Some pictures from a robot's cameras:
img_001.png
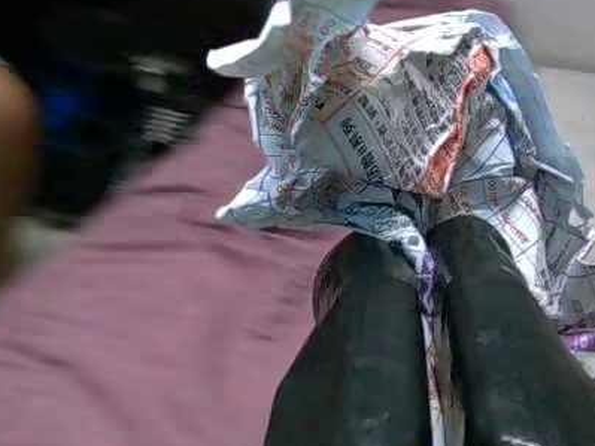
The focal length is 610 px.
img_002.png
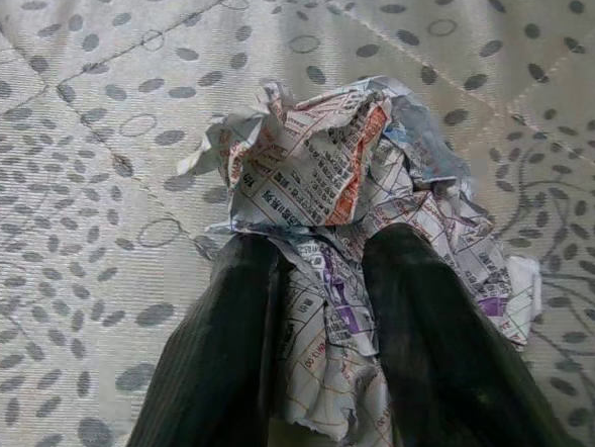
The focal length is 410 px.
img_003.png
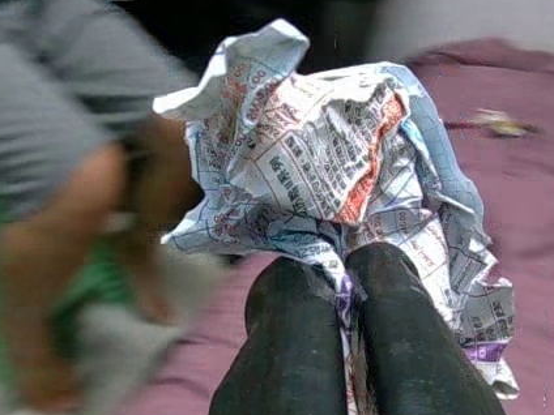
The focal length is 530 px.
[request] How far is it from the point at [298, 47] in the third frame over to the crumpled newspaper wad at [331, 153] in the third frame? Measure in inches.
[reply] about 0.8 in
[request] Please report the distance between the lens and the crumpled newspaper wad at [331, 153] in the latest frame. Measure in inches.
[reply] about 3.8 in
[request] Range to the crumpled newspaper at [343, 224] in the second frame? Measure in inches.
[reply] about 3.9 in
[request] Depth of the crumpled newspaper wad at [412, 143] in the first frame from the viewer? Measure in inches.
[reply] about 3.7 in
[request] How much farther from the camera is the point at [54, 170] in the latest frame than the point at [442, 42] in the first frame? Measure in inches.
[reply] 22.4 in
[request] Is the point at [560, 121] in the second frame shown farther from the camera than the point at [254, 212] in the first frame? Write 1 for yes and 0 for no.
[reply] 1
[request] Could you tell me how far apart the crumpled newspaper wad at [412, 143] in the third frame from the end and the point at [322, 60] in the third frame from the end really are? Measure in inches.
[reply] about 0.8 in
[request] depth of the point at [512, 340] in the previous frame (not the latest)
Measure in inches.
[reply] about 3.7 in
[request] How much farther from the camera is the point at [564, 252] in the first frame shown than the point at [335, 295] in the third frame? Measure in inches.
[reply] 1.6 in
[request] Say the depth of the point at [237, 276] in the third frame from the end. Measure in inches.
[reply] about 25.6 in
